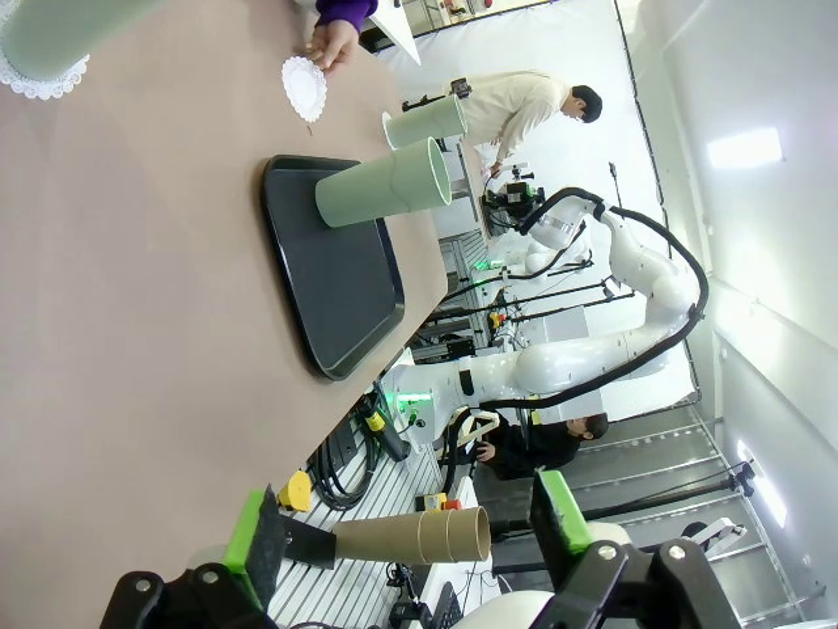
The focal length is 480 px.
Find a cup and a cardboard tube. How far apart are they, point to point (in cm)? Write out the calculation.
Cup: at (409, 180), depth ≈ 51.8 cm
Cardboard tube: at (469, 540), depth ≈ 63.5 cm
Gap across the image ≈ 48.1 cm
Depth gap = 63.5 - 51.8 = 11.7 cm
Straight-line distance = √(gap across the image² + depth gap²) = √(48.1² + 11.7²) = 49.5 cm
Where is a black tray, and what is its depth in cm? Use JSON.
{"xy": [342, 278], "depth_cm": 61.9}
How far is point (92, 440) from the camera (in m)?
0.226
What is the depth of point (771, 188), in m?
2.390
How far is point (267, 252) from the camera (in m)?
0.459
